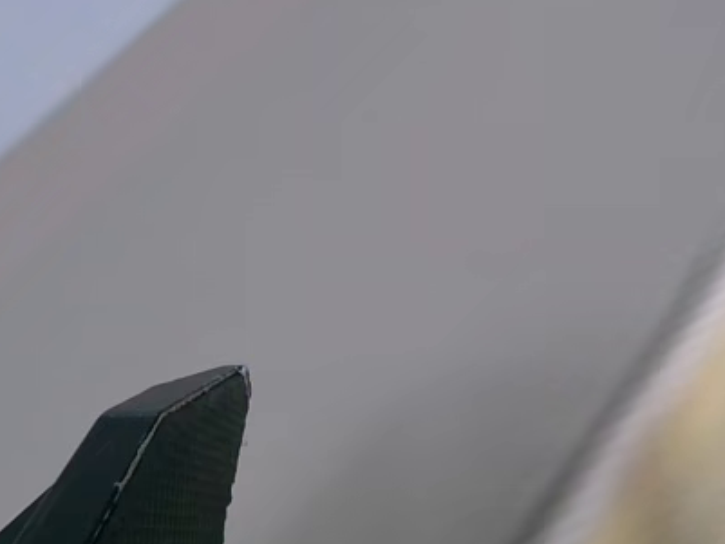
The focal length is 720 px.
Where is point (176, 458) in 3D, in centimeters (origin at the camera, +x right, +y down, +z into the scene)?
(-2.0, 2.0, 7.9)

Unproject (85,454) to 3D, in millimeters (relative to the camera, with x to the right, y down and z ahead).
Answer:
(-27, 18, 72)

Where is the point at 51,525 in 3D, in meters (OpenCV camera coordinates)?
(-0.028, 0.023, 0.064)

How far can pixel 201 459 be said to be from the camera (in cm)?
8.7

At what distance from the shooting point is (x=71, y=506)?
6.6 centimetres

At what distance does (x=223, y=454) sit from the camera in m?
0.096

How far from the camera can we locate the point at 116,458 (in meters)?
0.071

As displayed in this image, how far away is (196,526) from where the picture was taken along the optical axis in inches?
3.28

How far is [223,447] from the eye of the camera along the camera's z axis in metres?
0.096

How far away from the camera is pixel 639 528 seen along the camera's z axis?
14.9cm

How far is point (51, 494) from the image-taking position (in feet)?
0.223

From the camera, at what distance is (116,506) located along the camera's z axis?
6.5cm
